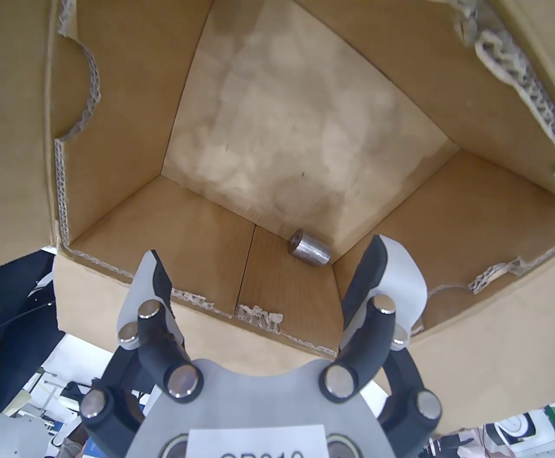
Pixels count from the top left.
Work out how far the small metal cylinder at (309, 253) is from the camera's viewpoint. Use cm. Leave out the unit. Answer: 28.4
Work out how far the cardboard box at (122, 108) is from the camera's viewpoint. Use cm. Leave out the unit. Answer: 14.2
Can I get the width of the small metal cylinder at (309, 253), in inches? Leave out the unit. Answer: 1.4
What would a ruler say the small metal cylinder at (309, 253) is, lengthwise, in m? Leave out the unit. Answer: 0.062
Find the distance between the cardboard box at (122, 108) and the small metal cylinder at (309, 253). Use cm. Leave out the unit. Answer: 24.2
